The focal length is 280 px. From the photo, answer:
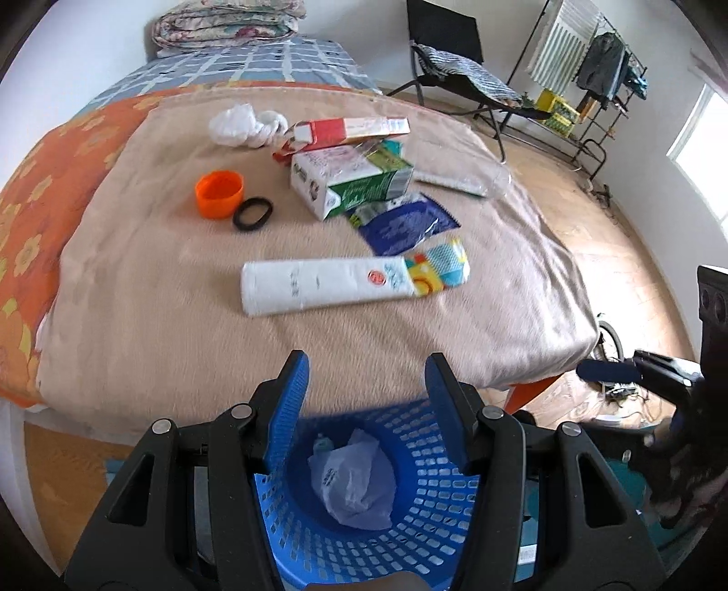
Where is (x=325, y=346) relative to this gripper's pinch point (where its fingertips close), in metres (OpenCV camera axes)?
(-0.028, 0.007, 0.065)

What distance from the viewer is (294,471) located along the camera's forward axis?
15.13 inches

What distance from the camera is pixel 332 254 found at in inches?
9.30

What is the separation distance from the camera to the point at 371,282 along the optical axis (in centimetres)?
21.8

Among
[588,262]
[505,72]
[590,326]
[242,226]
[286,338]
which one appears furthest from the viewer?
[505,72]

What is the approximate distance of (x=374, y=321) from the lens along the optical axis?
8.48 inches

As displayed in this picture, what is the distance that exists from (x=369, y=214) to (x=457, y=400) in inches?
8.36

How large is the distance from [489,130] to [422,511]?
6.851ft

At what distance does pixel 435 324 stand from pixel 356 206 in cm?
13.6

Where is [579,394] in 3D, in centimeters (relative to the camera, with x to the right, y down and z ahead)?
(64.5, 32.1, 61.3)

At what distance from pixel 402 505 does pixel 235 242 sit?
0.438m

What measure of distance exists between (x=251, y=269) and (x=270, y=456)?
0.515 ft

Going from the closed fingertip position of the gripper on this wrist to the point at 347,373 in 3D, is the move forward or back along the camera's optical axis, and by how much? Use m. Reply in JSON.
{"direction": "forward", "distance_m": 0.060}

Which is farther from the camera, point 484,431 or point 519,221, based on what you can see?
point 519,221

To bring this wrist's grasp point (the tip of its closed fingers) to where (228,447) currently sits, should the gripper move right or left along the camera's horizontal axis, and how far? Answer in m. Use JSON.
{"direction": "left", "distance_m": 0.036}

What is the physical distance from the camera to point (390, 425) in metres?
0.394

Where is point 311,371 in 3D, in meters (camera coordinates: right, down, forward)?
(-0.037, 0.058, 0.184)

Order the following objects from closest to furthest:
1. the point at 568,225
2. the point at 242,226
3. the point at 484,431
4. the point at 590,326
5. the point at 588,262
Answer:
the point at 484,431 < the point at 242,226 < the point at 590,326 < the point at 588,262 < the point at 568,225

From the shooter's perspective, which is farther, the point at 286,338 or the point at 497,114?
the point at 497,114

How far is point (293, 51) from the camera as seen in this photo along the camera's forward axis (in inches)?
32.82

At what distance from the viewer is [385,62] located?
142.8 centimetres

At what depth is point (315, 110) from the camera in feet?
1.256

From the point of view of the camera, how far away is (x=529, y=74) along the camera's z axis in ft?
3.997

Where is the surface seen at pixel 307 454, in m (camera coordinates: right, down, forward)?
(-0.095, 0.279, 0.402)

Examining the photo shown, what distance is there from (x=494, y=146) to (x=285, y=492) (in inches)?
73.52

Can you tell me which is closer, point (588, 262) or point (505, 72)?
point (588, 262)

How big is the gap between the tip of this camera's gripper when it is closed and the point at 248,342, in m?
0.095
